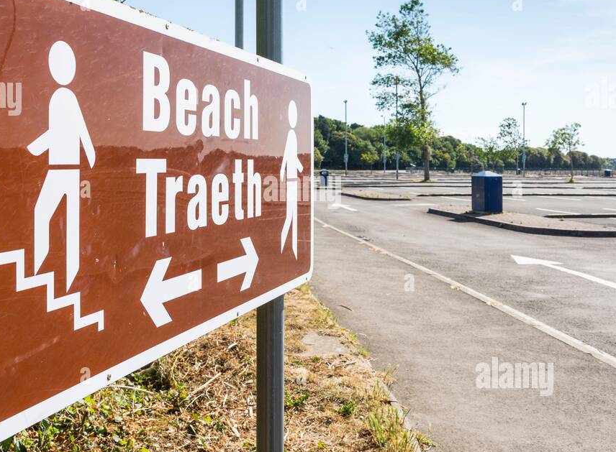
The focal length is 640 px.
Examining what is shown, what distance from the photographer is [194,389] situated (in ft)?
15.3

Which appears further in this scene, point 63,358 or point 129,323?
point 129,323

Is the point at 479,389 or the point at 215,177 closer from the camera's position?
the point at 215,177

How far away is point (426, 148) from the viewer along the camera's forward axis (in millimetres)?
53629

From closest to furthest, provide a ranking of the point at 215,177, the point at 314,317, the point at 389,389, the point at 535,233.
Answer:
1. the point at 215,177
2. the point at 389,389
3. the point at 314,317
4. the point at 535,233

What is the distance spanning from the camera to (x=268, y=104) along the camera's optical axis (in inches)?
79.5

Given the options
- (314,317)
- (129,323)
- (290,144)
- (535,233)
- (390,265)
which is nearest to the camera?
(129,323)

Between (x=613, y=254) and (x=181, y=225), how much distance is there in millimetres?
13084

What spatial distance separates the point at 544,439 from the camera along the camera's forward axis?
4.44 m

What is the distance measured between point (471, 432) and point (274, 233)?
3.14 metres

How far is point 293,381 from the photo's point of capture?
4.98m

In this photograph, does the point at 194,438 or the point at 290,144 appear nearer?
the point at 290,144

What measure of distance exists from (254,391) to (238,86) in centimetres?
336

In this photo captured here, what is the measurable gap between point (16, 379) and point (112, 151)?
1.54 feet

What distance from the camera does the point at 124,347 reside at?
4.36ft

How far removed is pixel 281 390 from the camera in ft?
6.79

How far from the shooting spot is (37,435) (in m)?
3.49

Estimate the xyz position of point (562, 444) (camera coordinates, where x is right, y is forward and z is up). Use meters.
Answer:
(1.73, 4.35, -1.49)

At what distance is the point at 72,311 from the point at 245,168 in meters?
0.82

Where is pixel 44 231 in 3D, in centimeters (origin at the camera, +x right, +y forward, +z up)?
(-45, 109, -1)

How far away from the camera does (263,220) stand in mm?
2044

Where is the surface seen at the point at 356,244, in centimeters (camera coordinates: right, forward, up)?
(112, 1475, -43)

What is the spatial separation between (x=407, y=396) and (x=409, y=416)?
0.43 metres
